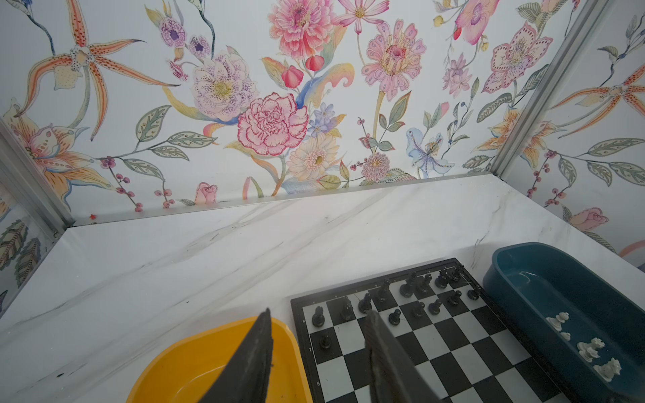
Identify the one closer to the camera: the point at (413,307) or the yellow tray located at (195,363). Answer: the yellow tray located at (195,363)
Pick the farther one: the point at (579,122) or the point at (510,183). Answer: the point at (510,183)
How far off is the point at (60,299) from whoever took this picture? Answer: roughly 33.5 centimeters
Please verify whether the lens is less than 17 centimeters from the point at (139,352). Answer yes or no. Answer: no
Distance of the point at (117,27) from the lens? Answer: roughly 34.8 centimeters
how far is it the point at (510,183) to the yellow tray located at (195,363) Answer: roughly 96.2 centimeters
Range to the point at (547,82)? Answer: roughly 63.1 centimeters
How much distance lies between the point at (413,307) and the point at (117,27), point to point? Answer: roughly 60.8 centimeters
